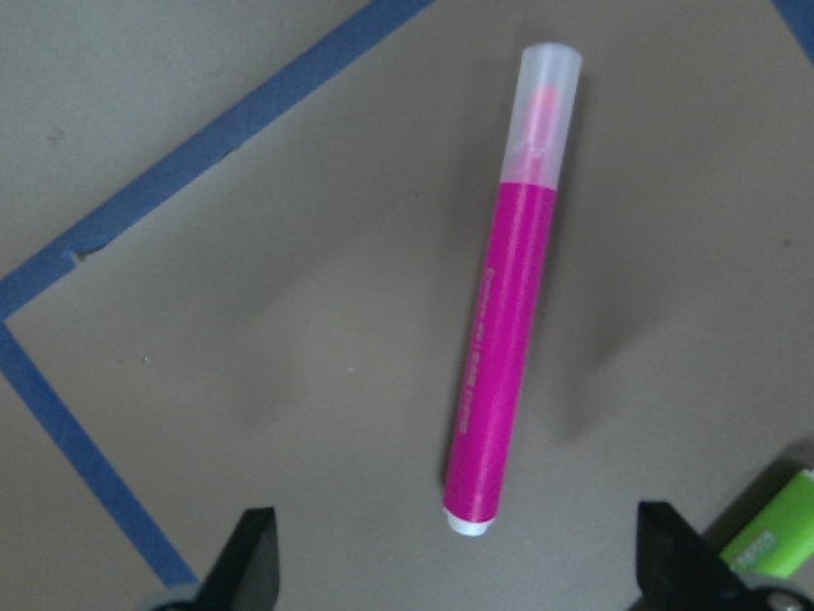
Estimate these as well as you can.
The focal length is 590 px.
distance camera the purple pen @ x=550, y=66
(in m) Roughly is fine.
0.15

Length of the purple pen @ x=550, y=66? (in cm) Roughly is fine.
14

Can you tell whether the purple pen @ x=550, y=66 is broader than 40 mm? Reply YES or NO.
NO

